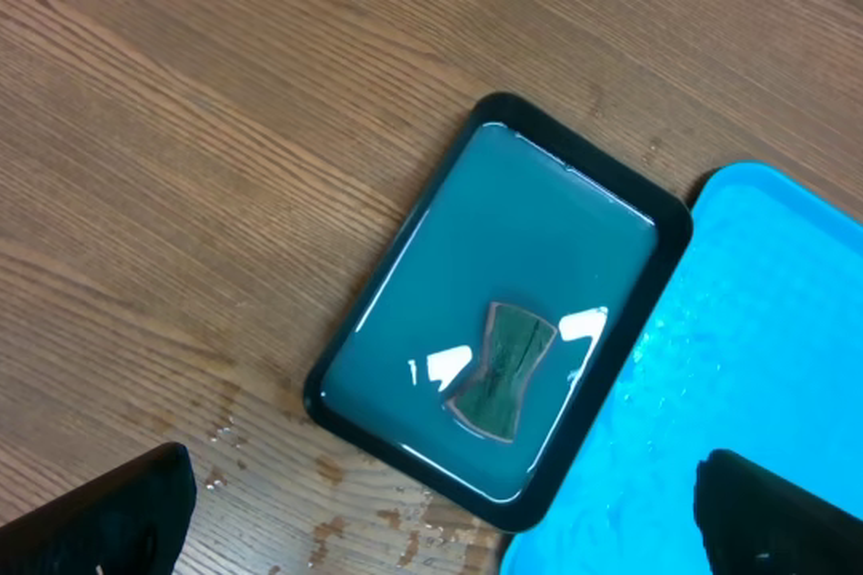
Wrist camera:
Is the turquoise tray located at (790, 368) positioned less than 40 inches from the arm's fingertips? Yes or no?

yes

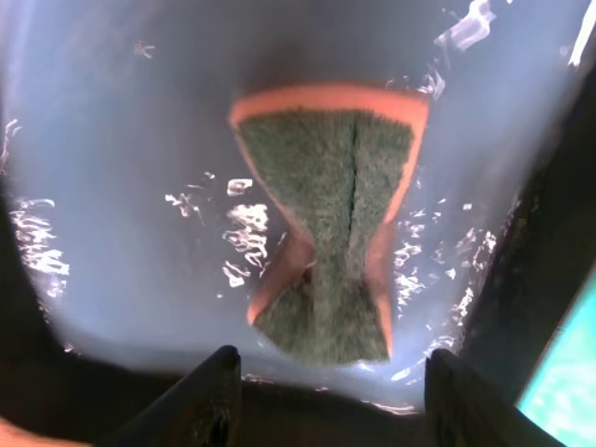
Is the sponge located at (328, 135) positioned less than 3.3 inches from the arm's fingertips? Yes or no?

yes

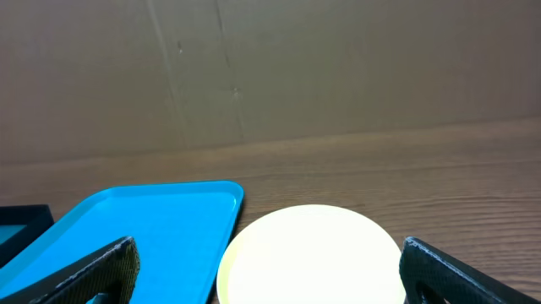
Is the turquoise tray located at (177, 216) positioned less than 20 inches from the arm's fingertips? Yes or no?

yes

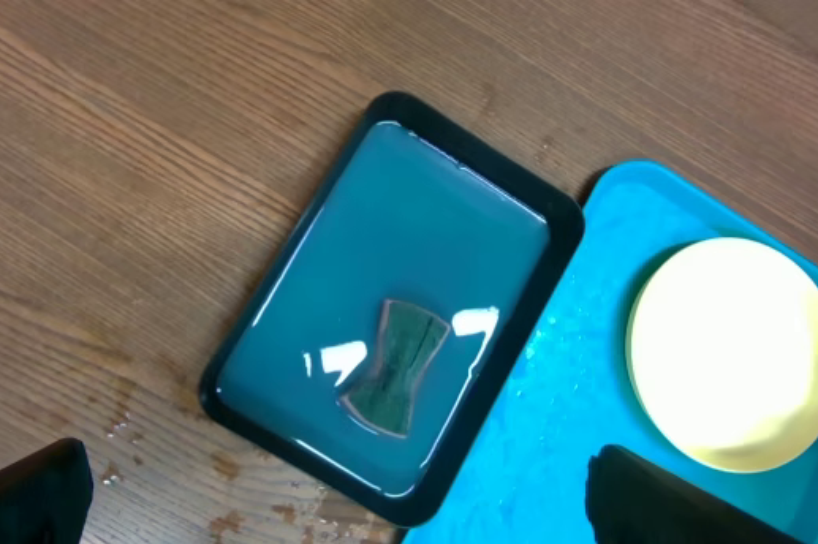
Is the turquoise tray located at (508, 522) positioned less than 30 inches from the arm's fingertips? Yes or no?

yes

